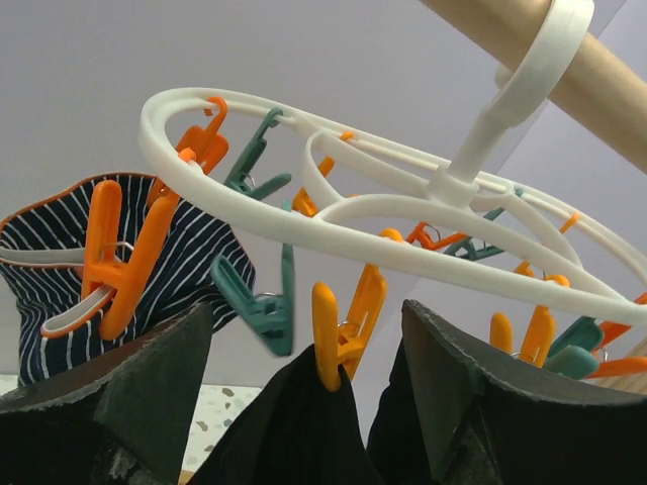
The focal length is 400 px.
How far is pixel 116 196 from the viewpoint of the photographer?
0.532ft

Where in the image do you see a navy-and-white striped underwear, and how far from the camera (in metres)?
[51, 273], 0.186 metres

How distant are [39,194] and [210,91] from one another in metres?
0.298

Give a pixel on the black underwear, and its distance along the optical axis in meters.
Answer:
(293, 429), 0.182 meters

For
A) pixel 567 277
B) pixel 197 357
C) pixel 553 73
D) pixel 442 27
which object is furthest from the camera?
pixel 442 27

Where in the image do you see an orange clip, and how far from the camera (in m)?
(339, 333), 0.169 m

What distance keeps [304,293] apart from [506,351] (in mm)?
448

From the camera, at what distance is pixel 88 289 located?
0.167 meters

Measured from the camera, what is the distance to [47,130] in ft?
1.200

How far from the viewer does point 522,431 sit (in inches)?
2.49

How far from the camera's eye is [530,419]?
61 mm

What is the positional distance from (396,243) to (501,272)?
4.7 centimetres

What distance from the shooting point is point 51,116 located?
1.185ft

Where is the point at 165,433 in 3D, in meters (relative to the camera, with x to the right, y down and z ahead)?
(-0.044, 0.050, 0.104)

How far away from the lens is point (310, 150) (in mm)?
194

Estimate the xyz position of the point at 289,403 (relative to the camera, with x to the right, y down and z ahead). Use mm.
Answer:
(-19, 73, 182)

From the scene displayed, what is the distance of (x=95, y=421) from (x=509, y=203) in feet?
0.757

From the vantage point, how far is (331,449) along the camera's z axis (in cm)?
17.8

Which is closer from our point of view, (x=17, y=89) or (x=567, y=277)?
(x=567, y=277)

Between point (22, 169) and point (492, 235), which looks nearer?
point (492, 235)
